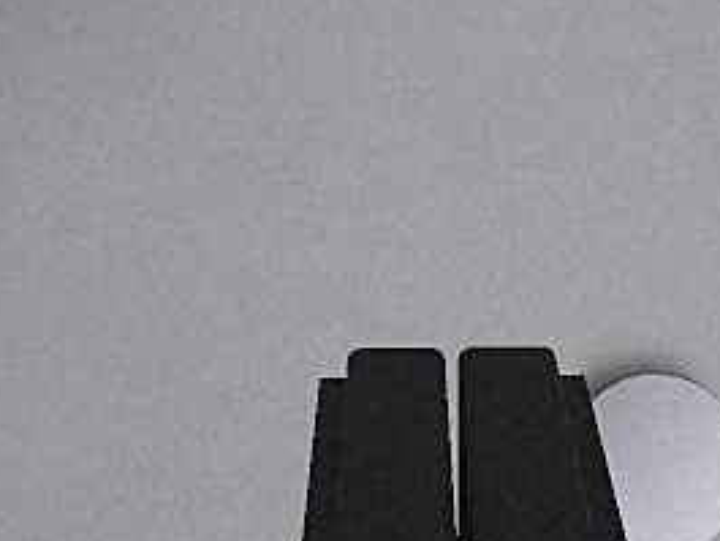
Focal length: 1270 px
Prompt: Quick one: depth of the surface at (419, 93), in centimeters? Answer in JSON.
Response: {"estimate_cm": 15.3}

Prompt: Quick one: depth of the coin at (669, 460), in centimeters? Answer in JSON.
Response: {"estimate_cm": 15.6}

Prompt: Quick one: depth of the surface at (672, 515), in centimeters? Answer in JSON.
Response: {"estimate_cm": 15.7}

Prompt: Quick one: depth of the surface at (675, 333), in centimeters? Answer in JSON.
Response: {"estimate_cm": 15.7}

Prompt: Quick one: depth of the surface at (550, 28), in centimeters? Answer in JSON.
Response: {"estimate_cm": 15.3}

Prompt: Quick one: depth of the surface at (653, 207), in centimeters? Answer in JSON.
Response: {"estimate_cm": 15.5}

